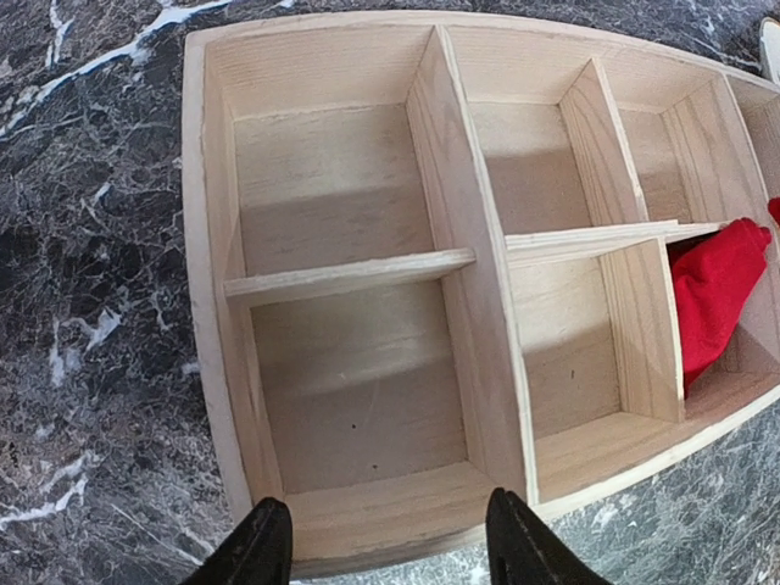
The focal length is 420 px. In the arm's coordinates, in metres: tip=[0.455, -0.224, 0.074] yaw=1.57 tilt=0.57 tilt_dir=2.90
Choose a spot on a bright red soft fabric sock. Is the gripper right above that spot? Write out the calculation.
Bright red soft fabric sock: at (716, 274)
Going straight down, the gripper lands at: (363, 457)
Error right in the picture ~ 0.148 m
Error up in the picture ~ 0.064 m
Picture right, in the arm's axes = (cos(yaw), sin(yaw)) = (cos(1.57), sin(1.57)) = (0.001, 1.000)
Picture up, in the arm's axes = (-sin(yaw), cos(yaw)) = (-1.000, 0.001)
Move = error right * picture right + error up * picture up = 0.148 * (0.001, 1.000) + 0.064 * (-1.000, 0.001) = (-0.064, 0.148) m
New position = tip + move = (0.455, -0.224) + (-0.064, 0.148) = (0.391, -0.076) m
Distance to move = sqrt((-0.064)**2 + 0.148**2) = 0.161 m
Lined up (within 0.02 m)? 0.161 >= 0.02, so no
